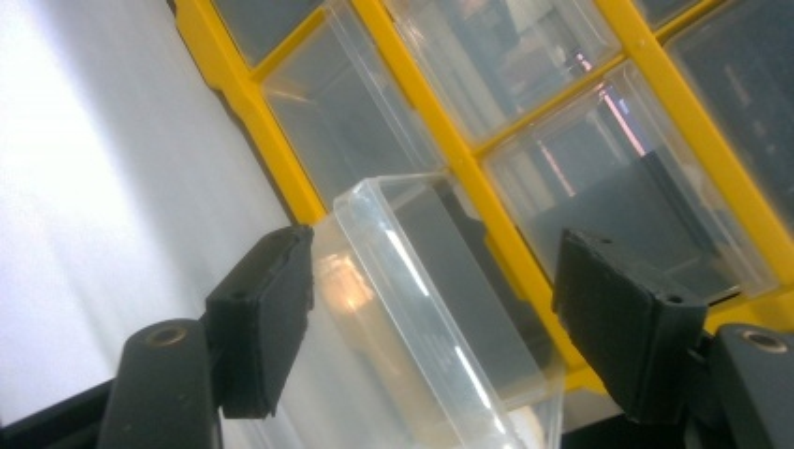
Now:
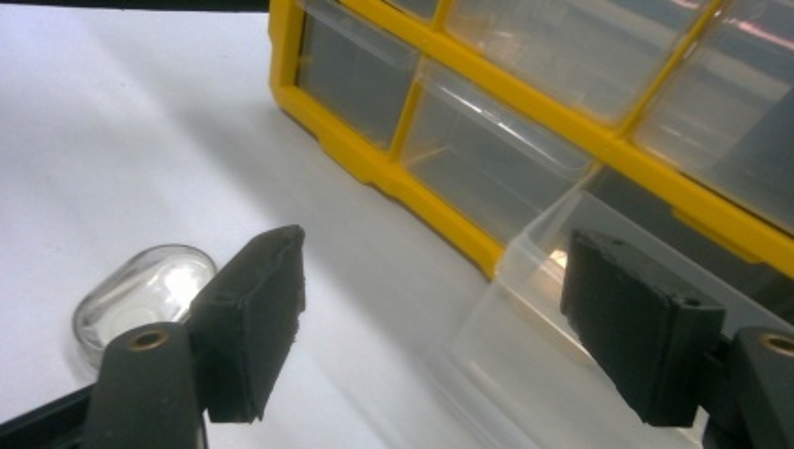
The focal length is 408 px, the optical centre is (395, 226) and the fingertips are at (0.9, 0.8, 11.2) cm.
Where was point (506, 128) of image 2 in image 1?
[385, 100]
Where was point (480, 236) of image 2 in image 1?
[310, 193]
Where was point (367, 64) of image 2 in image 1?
out of view
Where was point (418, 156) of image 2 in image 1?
[282, 92]
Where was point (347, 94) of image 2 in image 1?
out of view
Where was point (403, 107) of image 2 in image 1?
[293, 32]
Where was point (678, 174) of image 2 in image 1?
[503, 209]
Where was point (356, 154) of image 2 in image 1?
[216, 51]
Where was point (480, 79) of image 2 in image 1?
[384, 45]
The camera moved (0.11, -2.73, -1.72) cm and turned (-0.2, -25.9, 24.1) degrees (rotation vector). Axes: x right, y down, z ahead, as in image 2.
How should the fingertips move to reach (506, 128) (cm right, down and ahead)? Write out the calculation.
Same point in image 1: (385, 100)
Lens distortion: small
Corrected for the turn = (385, 100) rotated by (0.2, 25.9, -24.1) degrees = (517, 66)
Parallax in y = 66 - 128 = -62 px
Pixels from centre = 66 - 226 = -160 px
Depth = (focal length × move down - pixels from centre × move ahead) / parallax = (408 × (-2.73) - (-160) × (-1.72)) / (-62) = (-1113.84 - 275.2) / (-62) = -1389.04 / (-62) = 22.4 cm
Right of the camera = (x - centre x) × depth / focal length = (506 - 395) × 22.4 / 408 = 6.1 cm
Down from the camera = (y - centre y) × depth / focal length = (128 - 226) × 22.4 / 408 = -5.4 cm
Offset = (right, down, depth) - fingertips = (6.1, -5.4, 22.4) - (0.9, 0.8, 11.2) = (5.2, -6.2, 11.2) cm
Between the fingers? no
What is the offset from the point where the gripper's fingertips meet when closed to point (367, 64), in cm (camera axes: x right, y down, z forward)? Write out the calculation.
Same point in image 1: out of view, so can't triangulate
Estimated depth ≈ 28.6 cm
Right of the camera = (x - centre x) × depth / focal length = (367 - 395) × 28.6 / 408 = -2.0 cm
Down from the camera = (y - centre y) × depth / focal length = (64 - 226) × 28.6 / 408 = -11.4 cm
Offset = (right, down, depth) - fingertips = (-2.0, -11.4, 28.6) - (0.9, 0.8, 11.2) = (-2.9, -12.2, 17.4) cm
Between the fingers? no
